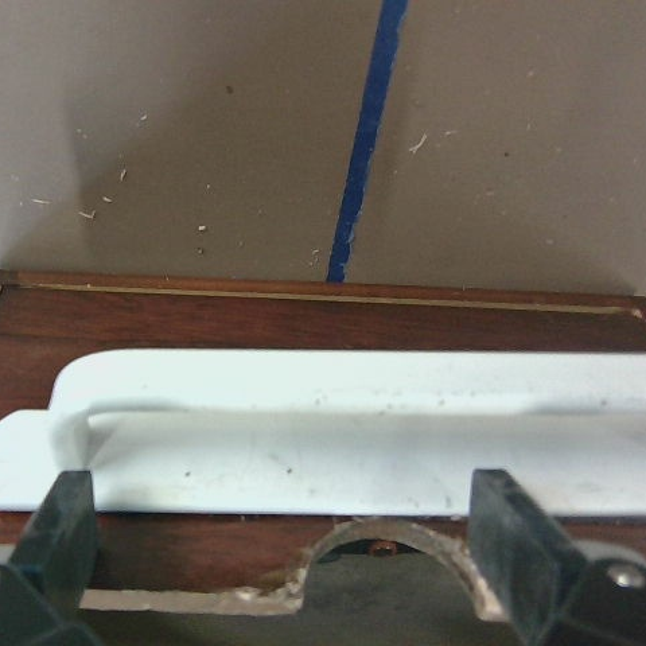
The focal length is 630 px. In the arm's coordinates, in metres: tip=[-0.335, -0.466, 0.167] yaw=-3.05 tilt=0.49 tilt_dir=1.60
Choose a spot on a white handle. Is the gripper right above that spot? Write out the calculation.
White handle: pixel (334, 385)
Where the gripper would land: (279, 433)
Error right in the image ≈ 0.012 m
Error up in the image ≈ 0.025 m
Image right, in the arm's axes = (cos(yaw), sin(yaw)) = (cos(-3.05), sin(-3.05)) = (-0.996, -0.091)
Image up, in the arm's axes = (-sin(yaw), cos(yaw)) = (0.091, -0.996)
Move = error right × image right + error up × image up = 0.012 × (-0.996, -0.091) + 0.025 × (0.091, -0.996) = (-0.010, -0.026) m
New position = tip + move = (-0.335, -0.466) + (-0.010, -0.026) = (-0.345, -0.492) m
Length of the move = √((-0.010)² + (-0.026)²) = 0.028 m
Lined up (within 0.02 m)? 0.028 ≥ 0.02, so no
